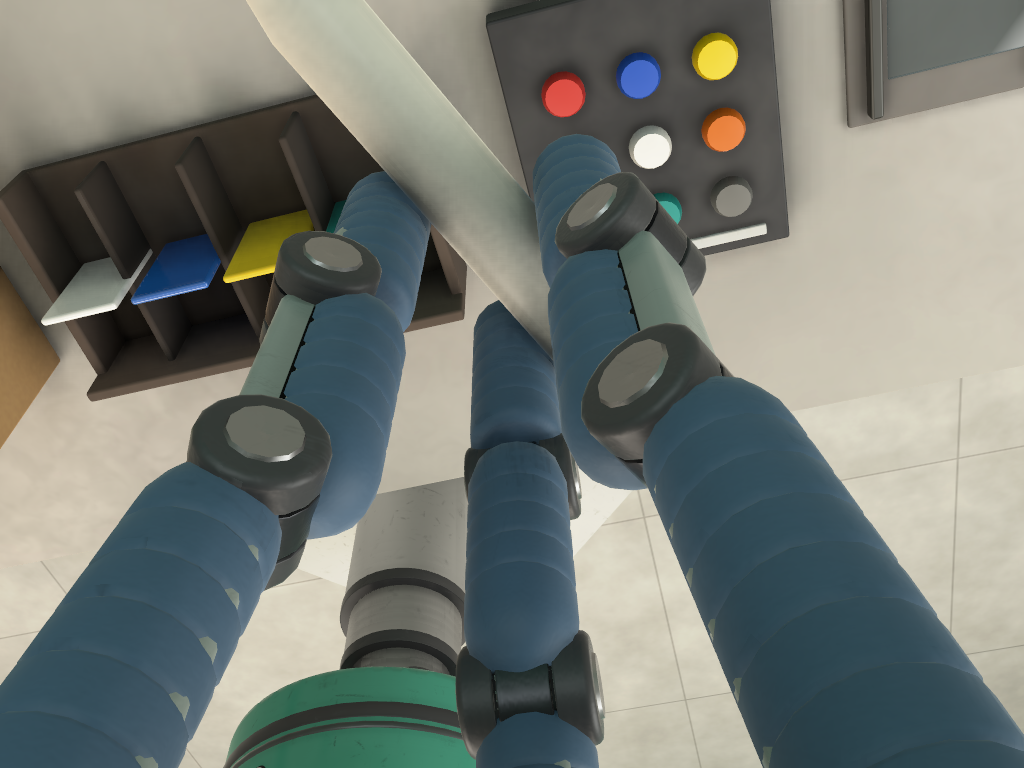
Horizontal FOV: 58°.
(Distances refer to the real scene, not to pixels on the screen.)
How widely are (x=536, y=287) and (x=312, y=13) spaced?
56 millimetres

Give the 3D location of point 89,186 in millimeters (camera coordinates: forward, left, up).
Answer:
(562, 256, 120)

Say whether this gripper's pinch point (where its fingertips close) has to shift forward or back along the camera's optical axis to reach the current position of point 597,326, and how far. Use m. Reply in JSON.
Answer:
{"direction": "back", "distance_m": 0.056}

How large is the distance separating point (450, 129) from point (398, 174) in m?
0.012

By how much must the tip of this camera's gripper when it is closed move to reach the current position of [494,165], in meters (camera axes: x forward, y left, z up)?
(-0.009, -0.001, 0.017)

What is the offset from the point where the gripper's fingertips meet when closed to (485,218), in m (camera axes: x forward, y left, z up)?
(-0.010, 0.001, 0.008)

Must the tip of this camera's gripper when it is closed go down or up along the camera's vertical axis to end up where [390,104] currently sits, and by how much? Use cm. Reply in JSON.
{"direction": "up", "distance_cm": 2.5}

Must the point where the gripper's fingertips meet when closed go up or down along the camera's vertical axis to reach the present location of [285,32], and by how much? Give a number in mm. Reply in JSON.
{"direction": "up", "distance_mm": 35}

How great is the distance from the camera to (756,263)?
0.645 m

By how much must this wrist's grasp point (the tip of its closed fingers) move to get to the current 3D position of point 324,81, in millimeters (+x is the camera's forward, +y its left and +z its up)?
(-17, 27, 28)

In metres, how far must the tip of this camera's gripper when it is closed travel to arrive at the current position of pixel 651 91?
0.416

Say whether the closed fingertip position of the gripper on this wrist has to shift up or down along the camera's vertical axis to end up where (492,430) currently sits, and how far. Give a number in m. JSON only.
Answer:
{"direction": "down", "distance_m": 0.028}

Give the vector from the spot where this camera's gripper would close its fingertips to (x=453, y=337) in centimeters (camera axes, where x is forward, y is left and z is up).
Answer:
(51.1, 3.9, 1.4)

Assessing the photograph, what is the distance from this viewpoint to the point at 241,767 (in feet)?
2.838

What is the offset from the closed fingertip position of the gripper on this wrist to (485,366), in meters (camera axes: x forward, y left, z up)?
(0.001, 0.001, -0.017)

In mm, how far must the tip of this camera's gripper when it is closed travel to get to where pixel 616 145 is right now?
430

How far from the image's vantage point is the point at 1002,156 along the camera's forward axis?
0.602 meters

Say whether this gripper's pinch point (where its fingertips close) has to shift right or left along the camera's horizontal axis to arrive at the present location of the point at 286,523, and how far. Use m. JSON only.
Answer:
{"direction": "left", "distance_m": 0.021}

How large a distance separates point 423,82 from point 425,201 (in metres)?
0.019

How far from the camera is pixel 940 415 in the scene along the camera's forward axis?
5.540ft
